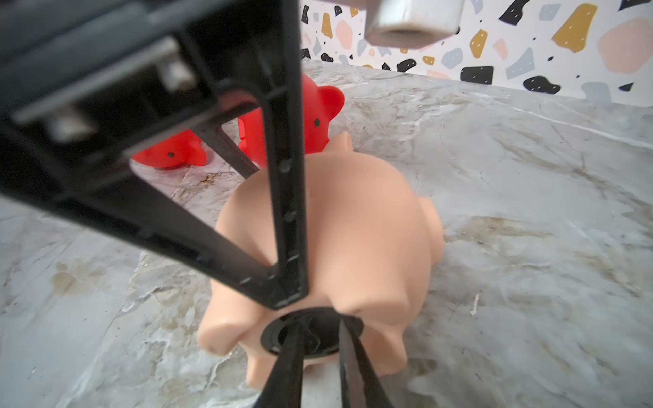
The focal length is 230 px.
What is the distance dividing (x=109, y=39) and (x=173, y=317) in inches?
7.15

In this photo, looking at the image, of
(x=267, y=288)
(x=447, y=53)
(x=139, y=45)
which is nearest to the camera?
(x=139, y=45)

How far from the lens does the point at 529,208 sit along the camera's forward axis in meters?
0.200

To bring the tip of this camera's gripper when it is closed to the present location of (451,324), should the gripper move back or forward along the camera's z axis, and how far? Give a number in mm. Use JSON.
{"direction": "forward", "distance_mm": 48}

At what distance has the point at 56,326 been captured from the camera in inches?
6.65

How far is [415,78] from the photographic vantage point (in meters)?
0.466

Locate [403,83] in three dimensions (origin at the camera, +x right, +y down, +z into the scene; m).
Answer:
(0.164, -0.221, 0.455)

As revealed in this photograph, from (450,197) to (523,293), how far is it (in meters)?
0.092

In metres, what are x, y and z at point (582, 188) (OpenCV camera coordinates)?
(0.241, -0.012, 0.211)

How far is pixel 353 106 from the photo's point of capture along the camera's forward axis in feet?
1.300

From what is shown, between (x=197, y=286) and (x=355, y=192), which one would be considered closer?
(x=355, y=192)

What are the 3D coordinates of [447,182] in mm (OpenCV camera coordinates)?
(130, -20, 236)

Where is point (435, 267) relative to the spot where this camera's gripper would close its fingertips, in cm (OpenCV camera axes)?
(8.4, -0.5, 7.5)

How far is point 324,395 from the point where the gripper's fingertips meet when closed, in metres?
0.056

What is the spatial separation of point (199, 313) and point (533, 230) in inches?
10.45

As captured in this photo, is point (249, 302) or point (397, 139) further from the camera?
point (397, 139)

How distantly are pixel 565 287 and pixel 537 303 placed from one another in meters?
0.026

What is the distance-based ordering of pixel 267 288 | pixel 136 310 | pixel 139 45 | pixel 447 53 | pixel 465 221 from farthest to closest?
pixel 447 53 > pixel 465 221 > pixel 136 310 > pixel 267 288 > pixel 139 45

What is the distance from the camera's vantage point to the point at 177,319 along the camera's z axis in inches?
6.42

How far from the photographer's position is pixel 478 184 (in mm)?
229

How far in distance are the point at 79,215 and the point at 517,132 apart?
1.287 feet

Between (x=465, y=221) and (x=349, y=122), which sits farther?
(x=349, y=122)

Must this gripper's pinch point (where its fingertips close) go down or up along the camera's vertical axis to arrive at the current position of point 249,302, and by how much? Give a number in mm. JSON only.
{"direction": "up", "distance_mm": 19}

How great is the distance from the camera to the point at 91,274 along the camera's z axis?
0.200 m

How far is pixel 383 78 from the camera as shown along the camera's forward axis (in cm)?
48.5

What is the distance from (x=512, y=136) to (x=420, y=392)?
0.298 meters

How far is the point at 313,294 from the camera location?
0.079 meters
